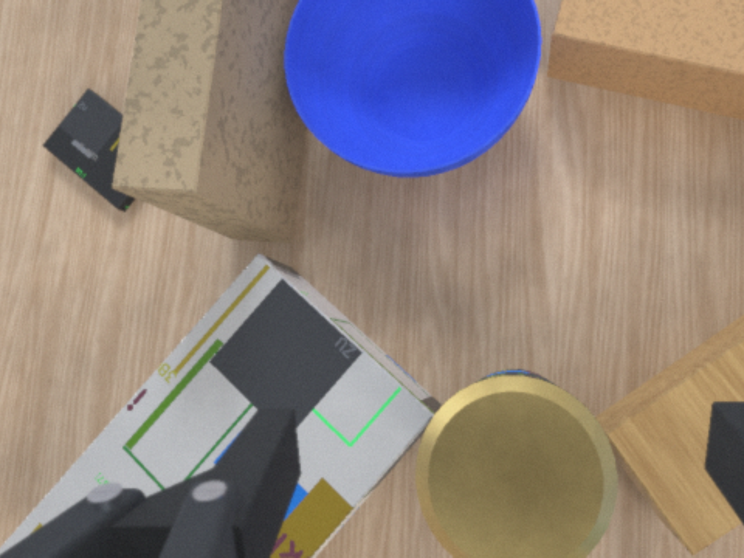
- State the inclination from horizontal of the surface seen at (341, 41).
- 51 degrees.
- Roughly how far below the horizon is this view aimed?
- 75 degrees.
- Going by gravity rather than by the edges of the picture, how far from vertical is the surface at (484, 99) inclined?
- 51 degrees.
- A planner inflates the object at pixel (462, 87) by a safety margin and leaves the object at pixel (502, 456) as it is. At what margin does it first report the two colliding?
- 8.8 centimeters.
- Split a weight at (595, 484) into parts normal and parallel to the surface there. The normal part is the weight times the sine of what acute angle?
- 87 degrees.
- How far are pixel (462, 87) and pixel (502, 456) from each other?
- 21.0 centimeters.
